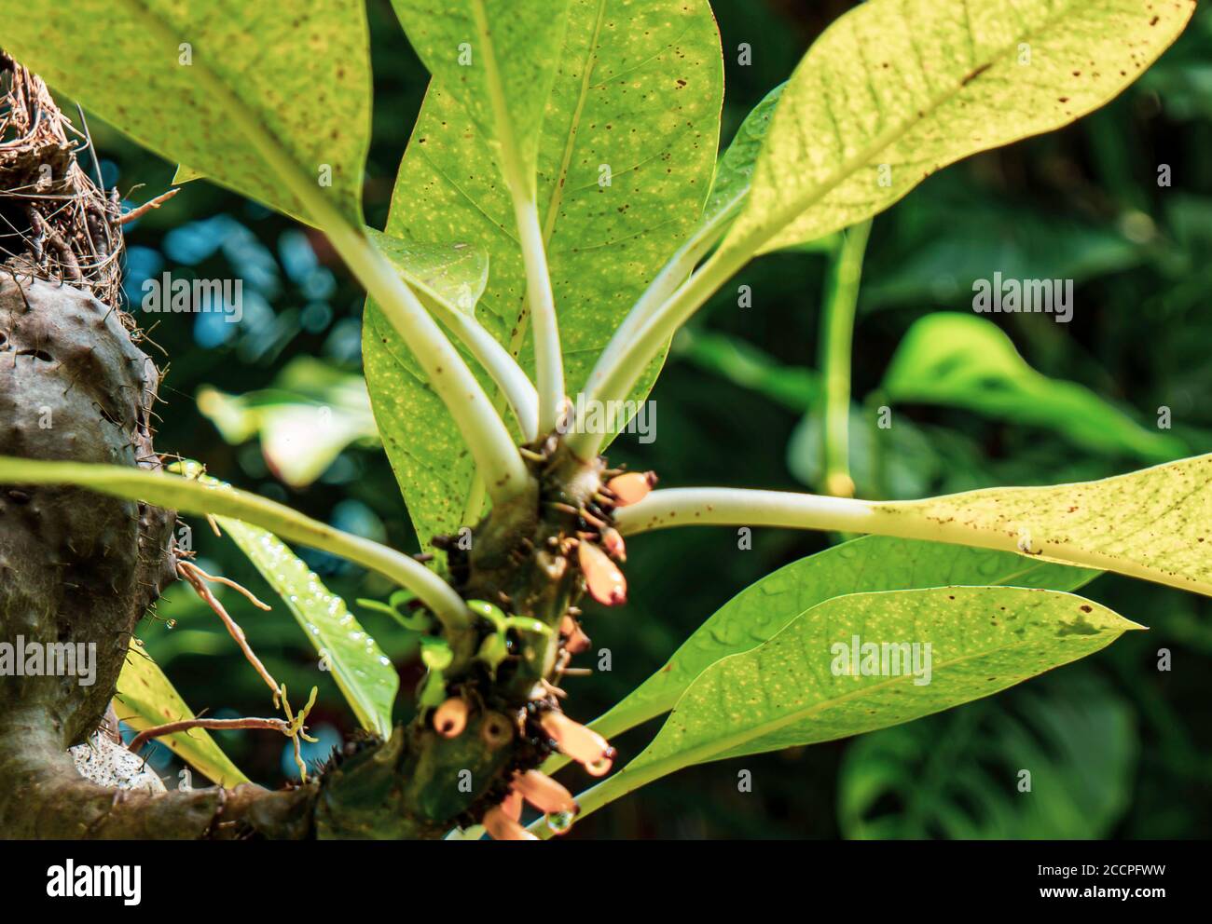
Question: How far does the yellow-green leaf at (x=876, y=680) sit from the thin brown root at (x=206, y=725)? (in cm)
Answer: 11.6

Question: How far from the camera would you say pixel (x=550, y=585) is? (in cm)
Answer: 25.0

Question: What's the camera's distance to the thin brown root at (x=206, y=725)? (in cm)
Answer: 30.4

